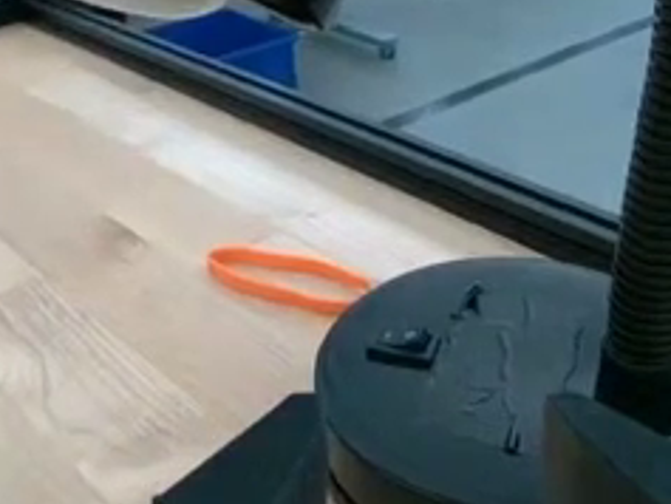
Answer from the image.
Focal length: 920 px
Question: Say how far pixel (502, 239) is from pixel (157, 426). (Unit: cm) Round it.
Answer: approximately 17 centimetres

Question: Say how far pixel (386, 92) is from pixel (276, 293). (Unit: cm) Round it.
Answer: approximately 242 centimetres

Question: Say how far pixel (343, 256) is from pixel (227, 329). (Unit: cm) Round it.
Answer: approximately 7 centimetres

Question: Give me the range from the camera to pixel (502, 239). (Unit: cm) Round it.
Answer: approximately 40 centimetres

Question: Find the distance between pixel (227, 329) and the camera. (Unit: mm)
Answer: approximately 354 millimetres

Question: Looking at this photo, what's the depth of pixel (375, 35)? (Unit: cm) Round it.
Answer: approximately 312 centimetres

